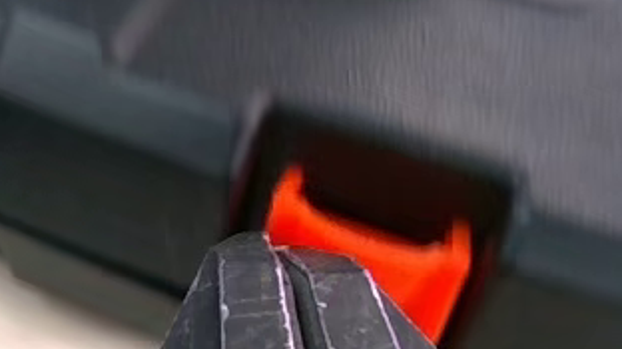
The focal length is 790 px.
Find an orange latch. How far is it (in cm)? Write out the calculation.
Pixel: (421, 276)
Endpoints: (273, 194), (462, 288)
Apparent size = √((462 - 273)² + (288 - 194)²) = 211 px
Real size ≈ 3.0 cm
Distance from the camera = focal length × real size / apparent size = 790 × 3.0 / 211 = 11.2 cm
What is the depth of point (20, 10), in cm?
11.9
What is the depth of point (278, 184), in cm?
11.8
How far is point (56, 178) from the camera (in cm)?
12.6
